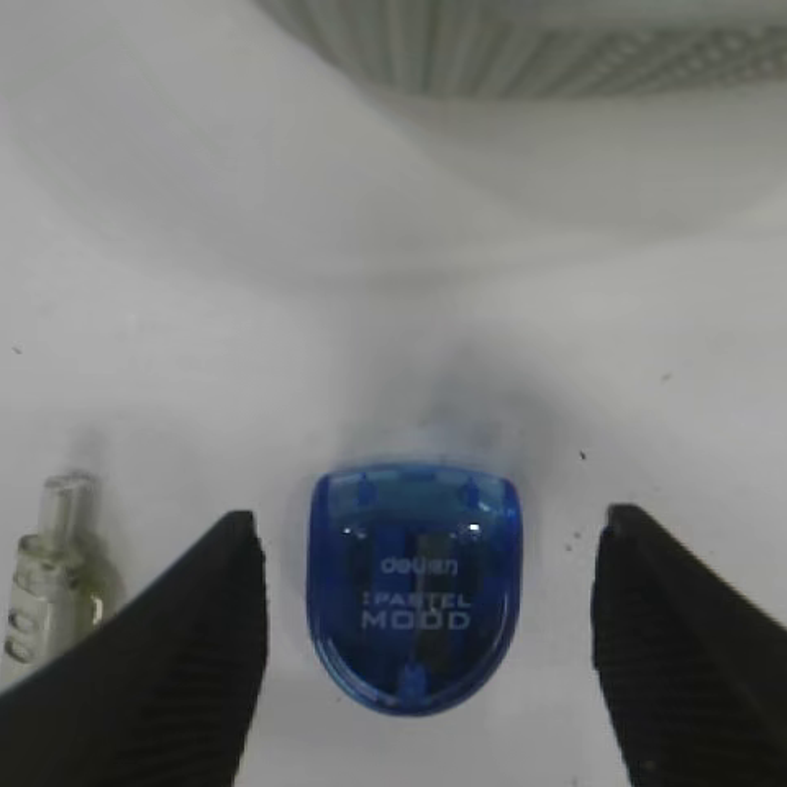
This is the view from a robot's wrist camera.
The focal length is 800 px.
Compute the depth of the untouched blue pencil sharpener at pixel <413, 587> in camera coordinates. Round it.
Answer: 5 in
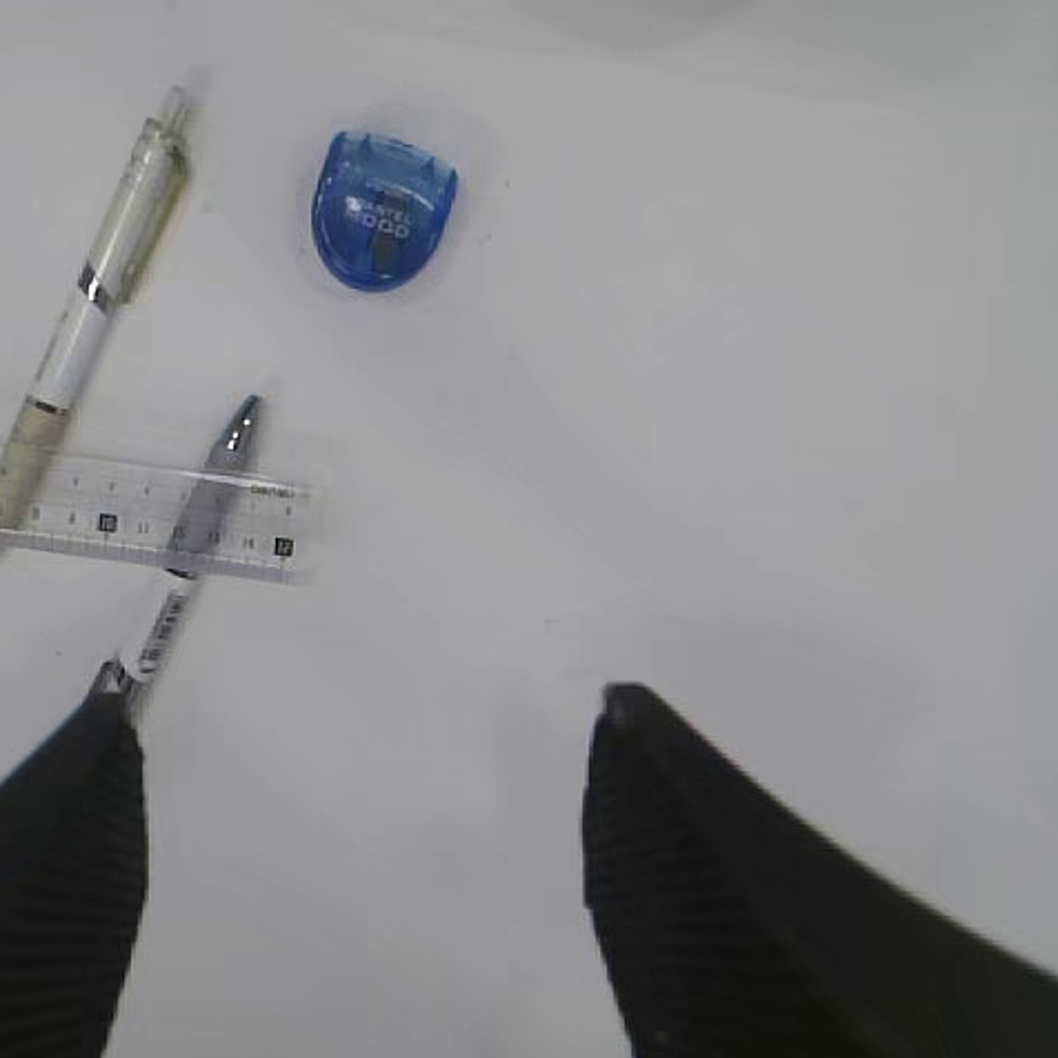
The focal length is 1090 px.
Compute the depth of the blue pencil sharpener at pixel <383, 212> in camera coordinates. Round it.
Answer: 11 in
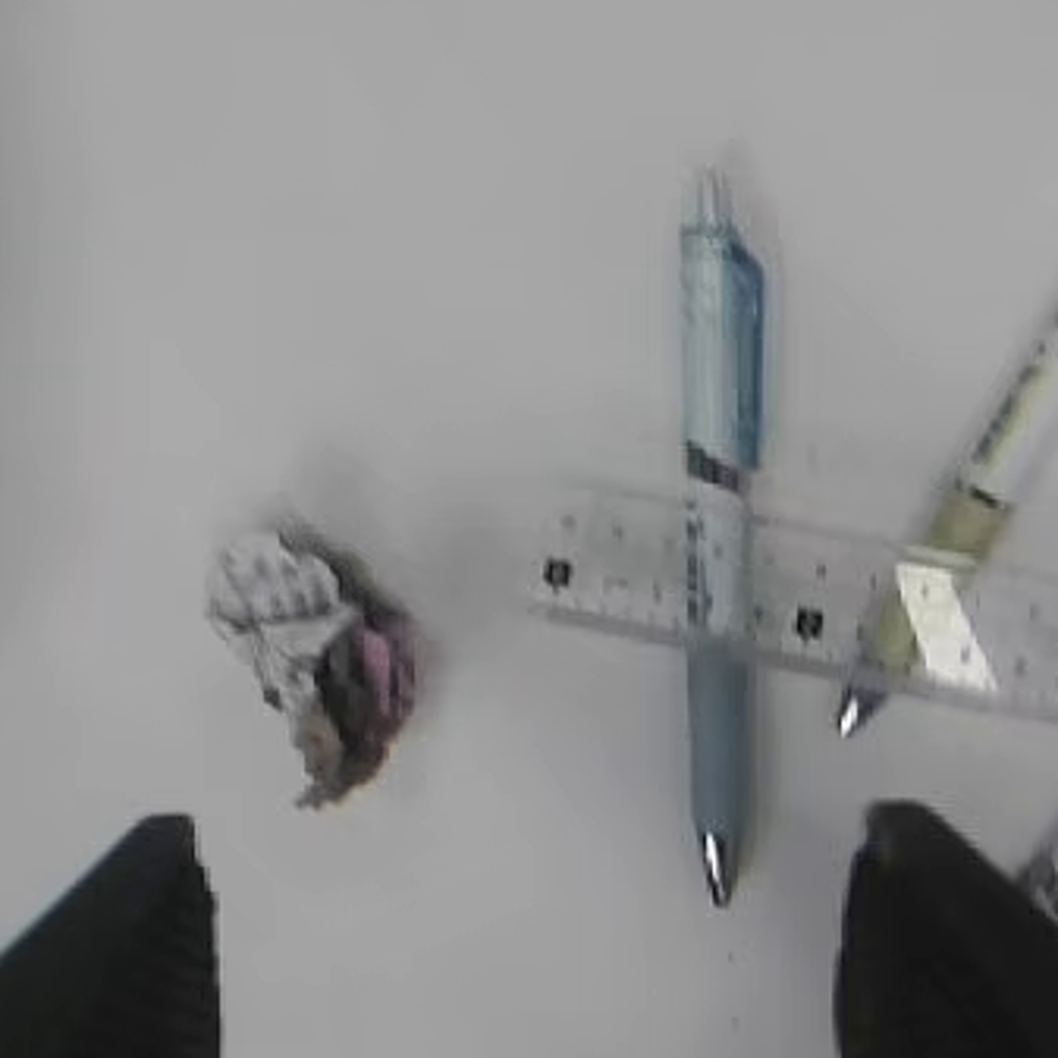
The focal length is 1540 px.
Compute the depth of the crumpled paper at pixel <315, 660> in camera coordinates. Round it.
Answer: 12 in
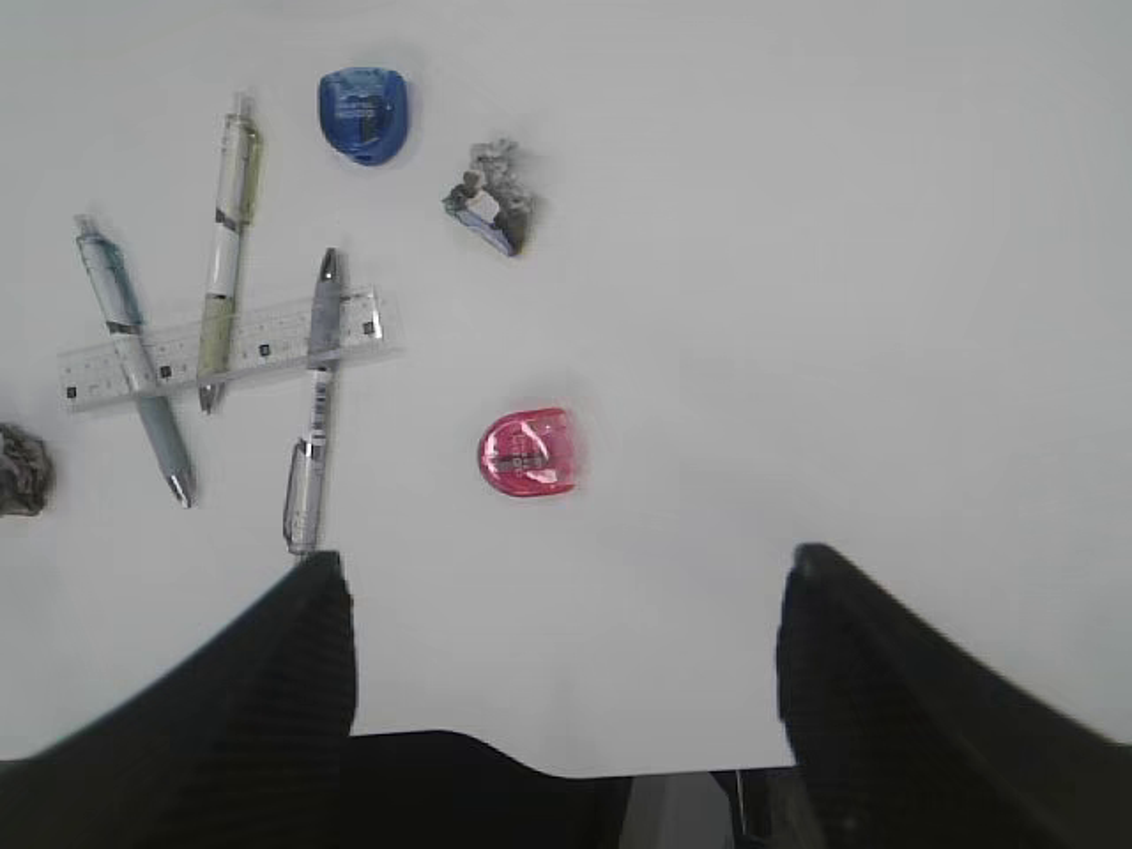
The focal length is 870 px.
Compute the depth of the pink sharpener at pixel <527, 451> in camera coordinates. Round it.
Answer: 14 in
